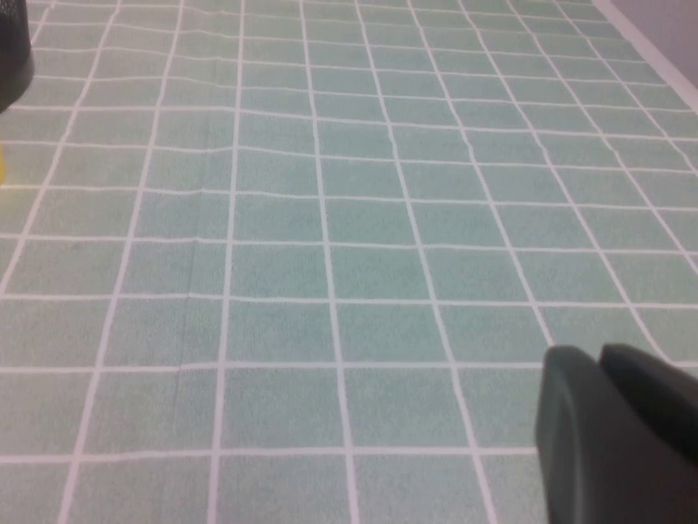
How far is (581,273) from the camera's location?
1.154 ft

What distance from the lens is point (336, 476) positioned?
0.250 meters

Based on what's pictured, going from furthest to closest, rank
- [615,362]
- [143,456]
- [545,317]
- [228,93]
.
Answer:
[228,93] > [545,317] > [143,456] > [615,362]

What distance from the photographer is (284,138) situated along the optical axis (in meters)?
0.428

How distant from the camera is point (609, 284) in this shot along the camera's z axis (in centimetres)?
34.7

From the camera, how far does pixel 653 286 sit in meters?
0.348

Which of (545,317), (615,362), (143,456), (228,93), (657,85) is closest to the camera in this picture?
(615,362)

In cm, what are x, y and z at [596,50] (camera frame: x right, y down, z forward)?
(21.6, -19.5, 57.8)

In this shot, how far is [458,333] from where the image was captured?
0.311 metres

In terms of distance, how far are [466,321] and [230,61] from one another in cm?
29.8

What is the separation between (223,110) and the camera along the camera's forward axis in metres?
0.447

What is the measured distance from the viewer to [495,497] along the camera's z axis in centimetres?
24.9

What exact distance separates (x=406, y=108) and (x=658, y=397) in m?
0.399

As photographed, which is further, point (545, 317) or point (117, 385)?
point (545, 317)

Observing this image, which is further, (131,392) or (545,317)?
(545,317)

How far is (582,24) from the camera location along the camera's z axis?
62.2 centimetres

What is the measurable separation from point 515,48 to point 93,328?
43.2cm

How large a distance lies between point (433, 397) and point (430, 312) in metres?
0.052

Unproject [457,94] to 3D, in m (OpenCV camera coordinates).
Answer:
(0.082, -0.136, 0.495)

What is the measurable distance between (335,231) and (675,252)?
0.190 m

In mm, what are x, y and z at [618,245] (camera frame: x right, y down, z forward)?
(152, -17, 373)

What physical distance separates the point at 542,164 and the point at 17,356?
32.2 centimetres
